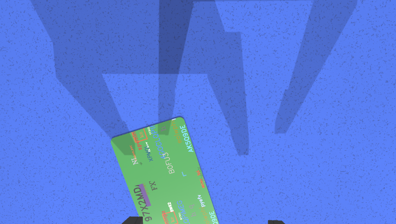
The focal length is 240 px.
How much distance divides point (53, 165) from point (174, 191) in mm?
89

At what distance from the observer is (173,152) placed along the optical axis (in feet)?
0.552

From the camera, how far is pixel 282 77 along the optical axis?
6.26 inches

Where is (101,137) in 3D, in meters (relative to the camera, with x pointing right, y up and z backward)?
(-0.067, -0.017, -0.169)

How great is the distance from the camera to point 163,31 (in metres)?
0.157

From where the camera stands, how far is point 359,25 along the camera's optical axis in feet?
0.500

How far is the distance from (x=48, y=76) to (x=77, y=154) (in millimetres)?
57

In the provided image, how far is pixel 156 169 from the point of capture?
0.171 meters

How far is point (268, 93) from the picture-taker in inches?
6.33

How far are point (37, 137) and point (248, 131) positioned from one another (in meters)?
0.148

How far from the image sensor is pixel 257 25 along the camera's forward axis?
0.507ft

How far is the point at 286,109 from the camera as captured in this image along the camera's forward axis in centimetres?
16.2

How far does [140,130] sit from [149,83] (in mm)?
32

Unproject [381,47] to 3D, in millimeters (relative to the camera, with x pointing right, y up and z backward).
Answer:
(117, 41, -154)
